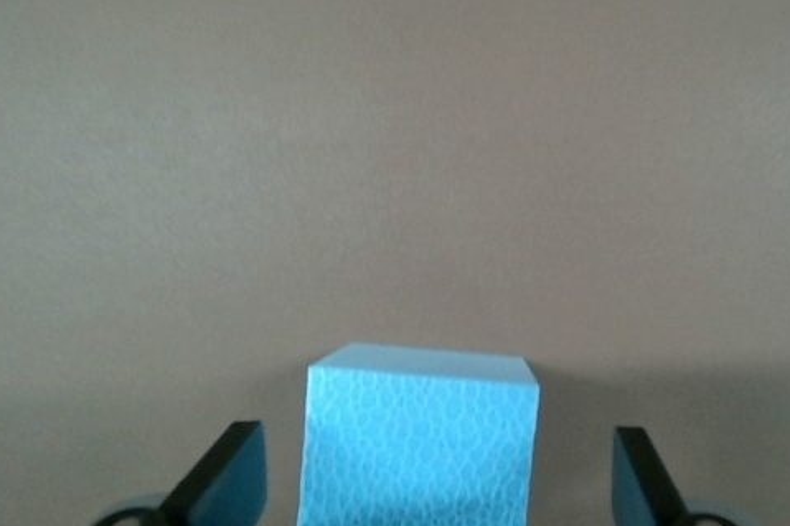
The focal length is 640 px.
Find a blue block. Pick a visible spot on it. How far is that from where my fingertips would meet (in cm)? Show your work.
Where the fingertips would meet: at (443, 444), depth ~ 16.4 cm
Blue block: at (418, 465), depth ~ 15.5 cm
Ahead = object depth - fingertip depth = 15.5 - 16.4 = -0.9 cm
Right of the fingertips ~ -0.6 cm
Down from the fingertips ~ 0.2 cm
Total distance = sqrt(ahead**2 + right**2 + down**2) = sqrt((-0.9)**2 + (-0.6)**2 + 0.2**2) = 1.1 cm
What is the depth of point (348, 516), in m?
0.153
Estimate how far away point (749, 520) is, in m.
0.213
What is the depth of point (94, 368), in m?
0.214
